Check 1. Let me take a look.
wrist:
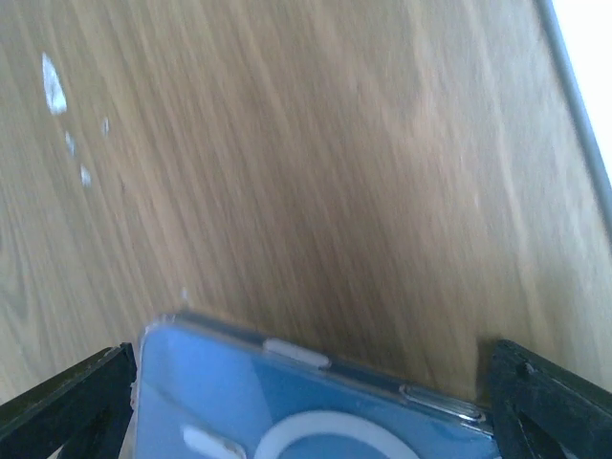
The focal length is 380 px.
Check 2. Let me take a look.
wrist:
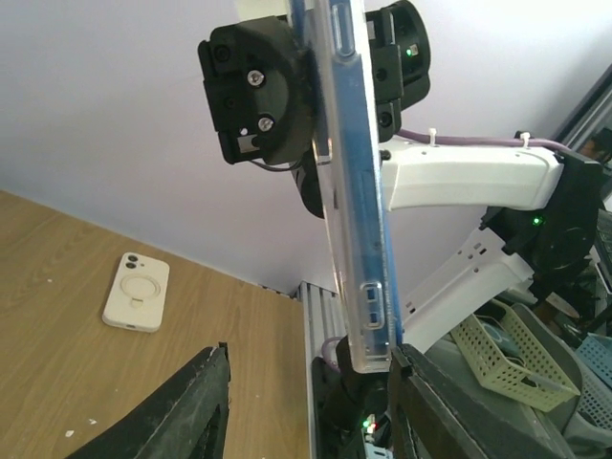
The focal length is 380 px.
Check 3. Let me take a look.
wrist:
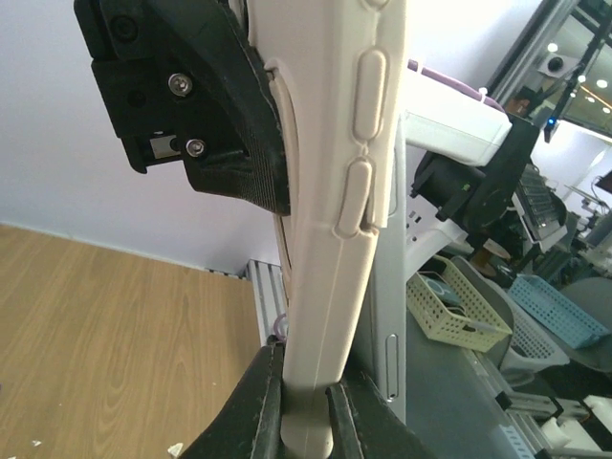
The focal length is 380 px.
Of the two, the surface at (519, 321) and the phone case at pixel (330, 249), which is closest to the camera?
the phone case at pixel (330, 249)
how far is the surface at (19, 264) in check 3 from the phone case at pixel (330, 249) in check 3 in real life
roughly 62.1 cm
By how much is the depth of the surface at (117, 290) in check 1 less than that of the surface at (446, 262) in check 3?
93.9 cm
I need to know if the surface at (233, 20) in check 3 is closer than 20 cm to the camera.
yes
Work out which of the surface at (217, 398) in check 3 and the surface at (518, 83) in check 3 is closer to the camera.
the surface at (217, 398) in check 3
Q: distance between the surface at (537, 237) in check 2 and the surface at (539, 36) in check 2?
roughly 40.8 cm
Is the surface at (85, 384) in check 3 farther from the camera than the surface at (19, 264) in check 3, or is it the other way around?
the surface at (19, 264) in check 3
